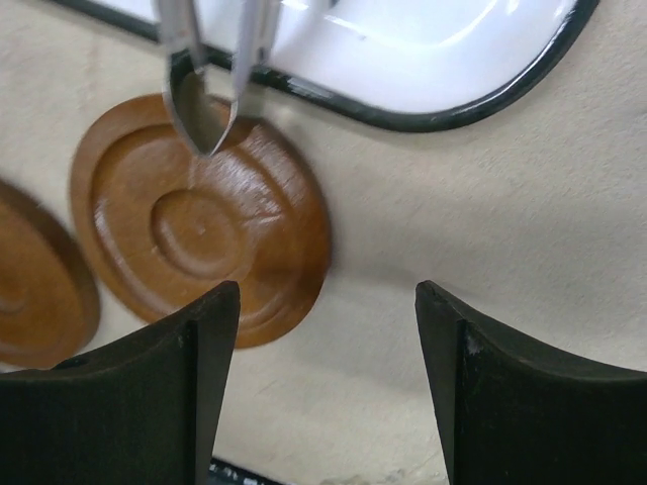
In this photo, of the point at (554, 102) and the point at (57, 225), the more distant one is the point at (57, 225).
In this photo, of the point at (274, 444) and the point at (525, 156), the more distant one is the point at (274, 444).
The camera is separated from the point at (75, 51) by 14.5 cm.
The range from the camera to the point at (555, 248) is 14.2 cm.
The camera sees the point at (258, 105) at a depth of 14.0 cm.
The distance of the point at (525, 156) from the point at (554, 102) is about 1.8 cm.
